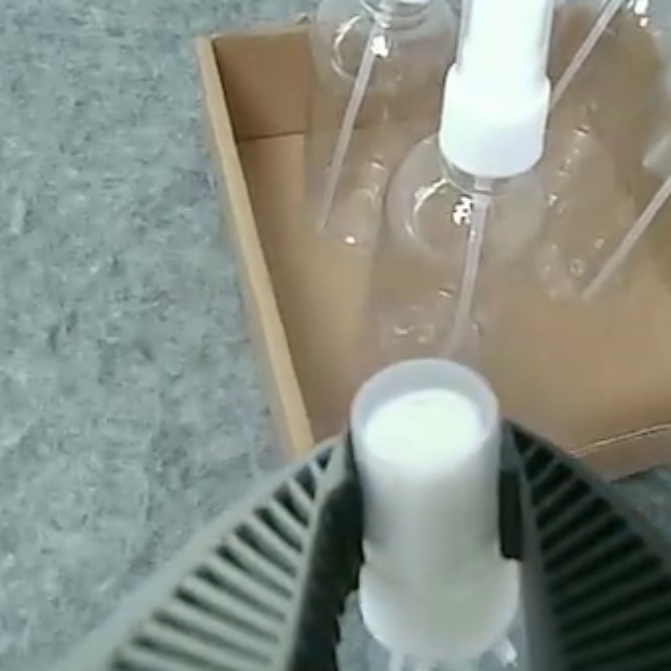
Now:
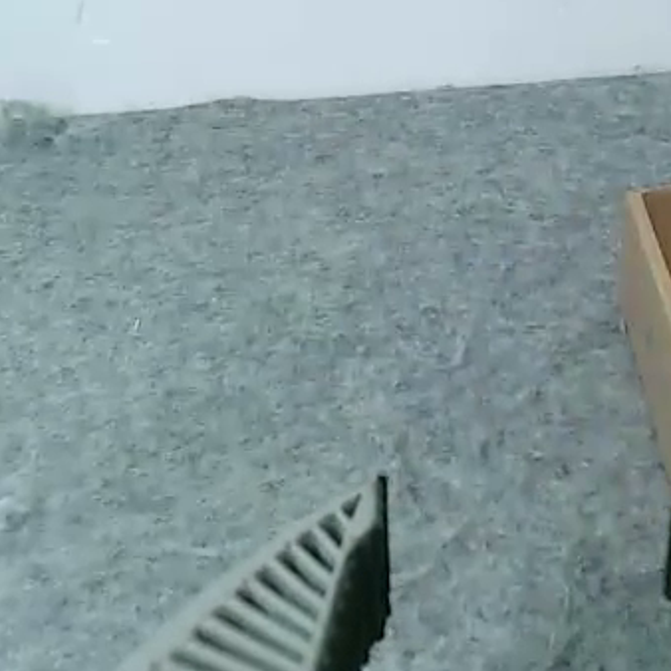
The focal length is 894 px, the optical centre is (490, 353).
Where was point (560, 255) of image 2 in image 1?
[144, 84]
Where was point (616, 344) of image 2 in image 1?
[205, 200]
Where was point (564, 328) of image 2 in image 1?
[148, 180]
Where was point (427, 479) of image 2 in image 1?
out of view
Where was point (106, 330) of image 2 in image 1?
out of view
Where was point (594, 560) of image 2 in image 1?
[176, 451]
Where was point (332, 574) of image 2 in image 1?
on the gripper
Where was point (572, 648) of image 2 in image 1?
[153, 547]
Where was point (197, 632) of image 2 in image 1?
on the gripper
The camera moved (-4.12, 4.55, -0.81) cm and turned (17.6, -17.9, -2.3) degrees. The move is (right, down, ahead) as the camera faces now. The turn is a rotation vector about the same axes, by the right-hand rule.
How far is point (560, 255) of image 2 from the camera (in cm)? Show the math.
Same point in image 1: (144, 84)
Lens distortion: small
With the camera's turn undone = (144, 84) rotated by (-17.6, 17.9, 2.3) degrees = (453, 369)
Disparity in y = 369 - 255 = 114 px
Pixels from centre = 369 - 353 = 16 px
Depth = (focal length · move down - pixels from centre · move ahead) / disparity = (894 · 4.55 - 16 · (-0.81)) / 114 = (4067.7 - (-12.96)) / 114 = 4080.66 / 114 = 35.8 cm
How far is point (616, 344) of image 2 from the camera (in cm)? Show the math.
Same point in image 1: (205, 200)
Lens distortion: small
With the camera's turn undone = (205, 200) rotated by (-17.6, 17.9, 2.3) degrees = (497, 474)
Disparity in y = 474 - 344 = 130 px
Pixels from centre = 474 - 353 = 121 px
Depth = (focal length · move down - pixels from centre · move ahead) / disparity = (894 · 4.55 - 121 · (-0.81)) / 130 = (4067.7 - (-98.01)) / 130 = 4165.71 / 130 = 32.0 cm
